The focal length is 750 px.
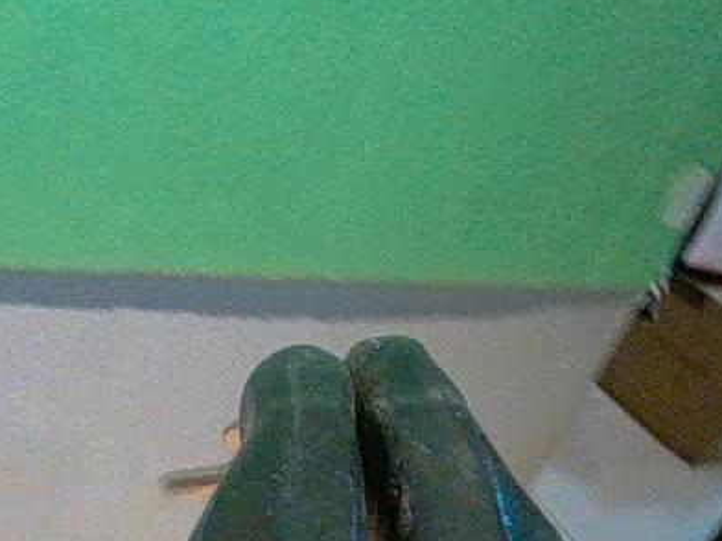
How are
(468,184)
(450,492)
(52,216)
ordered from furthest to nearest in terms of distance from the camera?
1. (468,184)
2. (52,216)
3. (450,492)

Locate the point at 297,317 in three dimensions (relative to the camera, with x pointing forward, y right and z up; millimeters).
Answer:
(448, -39, -30)

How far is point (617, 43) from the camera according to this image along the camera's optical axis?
0.444 meters

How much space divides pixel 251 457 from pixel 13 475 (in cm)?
42.0

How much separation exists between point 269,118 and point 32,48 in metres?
0.114

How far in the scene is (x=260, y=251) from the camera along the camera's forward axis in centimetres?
41.2

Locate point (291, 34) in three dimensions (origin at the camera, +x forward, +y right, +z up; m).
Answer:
(0.356, -0.033, 0.109)

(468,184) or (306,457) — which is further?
(468,184)

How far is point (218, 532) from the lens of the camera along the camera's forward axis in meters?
0.061

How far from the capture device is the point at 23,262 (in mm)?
356

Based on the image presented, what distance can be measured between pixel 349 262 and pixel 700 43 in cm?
24.5

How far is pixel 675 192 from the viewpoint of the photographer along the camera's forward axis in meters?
0.536

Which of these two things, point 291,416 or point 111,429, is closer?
point 291,416

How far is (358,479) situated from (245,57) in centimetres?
31.3

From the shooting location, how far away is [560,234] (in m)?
0.511

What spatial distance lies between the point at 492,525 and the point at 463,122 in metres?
0.379

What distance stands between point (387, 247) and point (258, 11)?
0.530 ft

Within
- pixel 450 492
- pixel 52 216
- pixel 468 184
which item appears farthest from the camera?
pixel 468 184

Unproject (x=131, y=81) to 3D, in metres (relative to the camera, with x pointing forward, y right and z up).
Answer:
(0.334, -0.103, 0.084)

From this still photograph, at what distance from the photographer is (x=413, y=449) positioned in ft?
0.232

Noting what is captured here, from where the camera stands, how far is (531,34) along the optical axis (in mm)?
415

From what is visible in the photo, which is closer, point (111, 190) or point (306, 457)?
point (306, 457)

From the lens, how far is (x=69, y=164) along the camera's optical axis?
1.118 feet
